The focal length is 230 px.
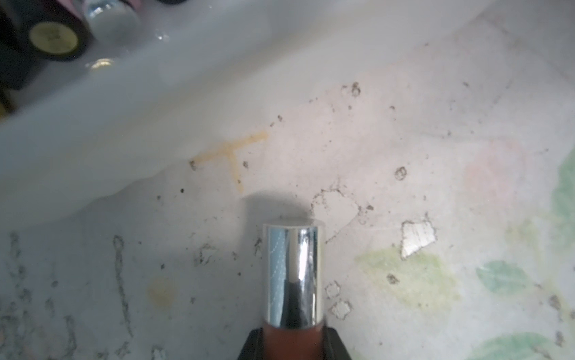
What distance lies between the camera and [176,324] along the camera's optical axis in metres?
0.093

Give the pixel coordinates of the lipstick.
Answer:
[293,273]

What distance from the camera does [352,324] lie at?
0.295ft

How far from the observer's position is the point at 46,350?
3.72 inches

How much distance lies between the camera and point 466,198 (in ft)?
0.295

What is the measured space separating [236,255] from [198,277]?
18 millimetres

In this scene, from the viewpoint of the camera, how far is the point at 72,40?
87 mm

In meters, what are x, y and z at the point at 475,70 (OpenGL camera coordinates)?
(0.073, 0.039, -0.091)

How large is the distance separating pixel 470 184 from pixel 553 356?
0.078 metres

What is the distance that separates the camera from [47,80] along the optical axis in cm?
9.3

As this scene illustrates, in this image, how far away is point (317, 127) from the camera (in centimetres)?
9.3

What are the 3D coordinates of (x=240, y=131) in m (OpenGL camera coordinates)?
(-0.019, 0.017, -0.093)

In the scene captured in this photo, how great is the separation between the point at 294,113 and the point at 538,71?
9.5 centimetres

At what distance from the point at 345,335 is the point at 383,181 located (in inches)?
2.42

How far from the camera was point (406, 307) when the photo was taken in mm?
90
